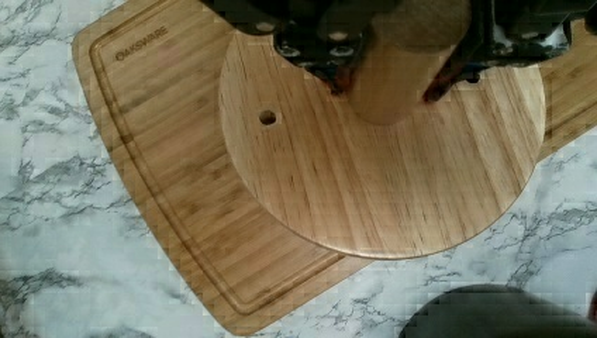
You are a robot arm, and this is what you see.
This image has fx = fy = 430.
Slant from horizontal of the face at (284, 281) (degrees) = 1
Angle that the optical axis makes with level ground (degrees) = 83
